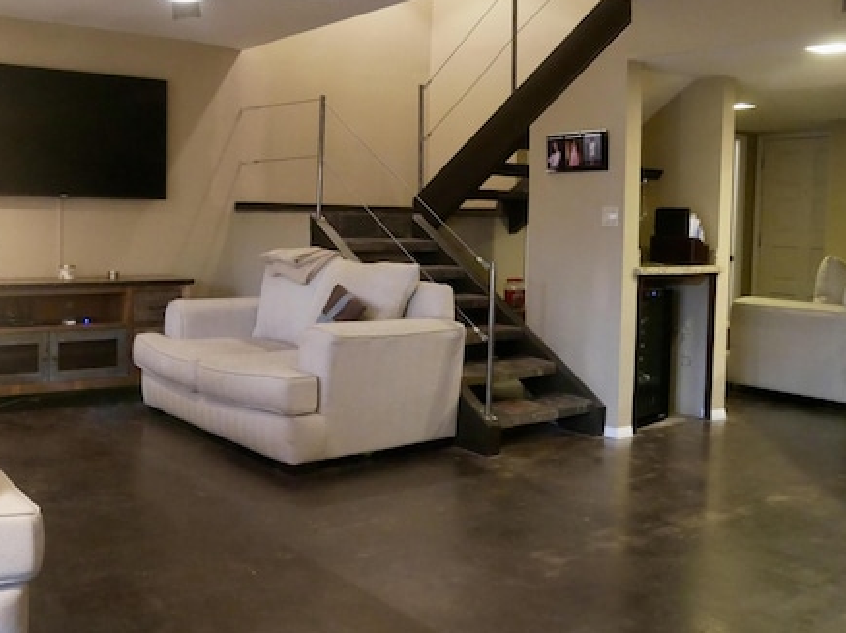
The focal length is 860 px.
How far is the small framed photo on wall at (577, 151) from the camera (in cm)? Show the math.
Opposite edges: (546, 153), (608, 150)
Actual size ≈ 36.3 cm
Size in pixels = √((608 - 546)² + (153 - 150)²) = 62 px
Distance from the camera = focal length · actual size / size in pixels = 860 · 36.3 / 62 = 503.5 cm
